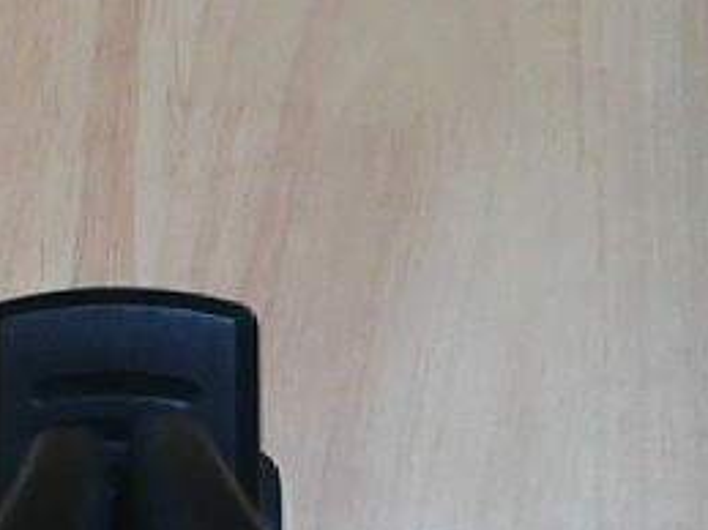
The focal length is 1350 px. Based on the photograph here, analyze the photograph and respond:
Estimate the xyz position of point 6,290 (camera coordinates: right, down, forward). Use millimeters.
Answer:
(-64, 5, 244)

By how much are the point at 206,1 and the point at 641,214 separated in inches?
3.65

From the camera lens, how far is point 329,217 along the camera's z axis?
0.25 m

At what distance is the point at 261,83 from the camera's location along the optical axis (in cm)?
26.4

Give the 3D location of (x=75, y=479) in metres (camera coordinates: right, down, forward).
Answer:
(-0.021, 0.016, 0.102)

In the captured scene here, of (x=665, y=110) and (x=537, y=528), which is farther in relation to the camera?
(x=665, y=110)

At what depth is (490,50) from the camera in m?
0.27

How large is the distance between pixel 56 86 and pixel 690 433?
0.13 metres

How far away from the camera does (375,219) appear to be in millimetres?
254

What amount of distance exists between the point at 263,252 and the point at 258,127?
2.7 cm

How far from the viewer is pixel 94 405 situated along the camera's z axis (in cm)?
14.5

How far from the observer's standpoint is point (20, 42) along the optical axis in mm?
266

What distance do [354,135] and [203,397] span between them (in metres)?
0.12

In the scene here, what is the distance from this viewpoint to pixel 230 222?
0.25 meters

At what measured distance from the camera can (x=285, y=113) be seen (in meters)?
0.26

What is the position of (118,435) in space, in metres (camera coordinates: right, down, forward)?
(-0.020, 0.015, 0.113)

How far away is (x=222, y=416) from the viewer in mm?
145

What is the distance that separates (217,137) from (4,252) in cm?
4.7

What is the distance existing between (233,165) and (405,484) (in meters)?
0.07
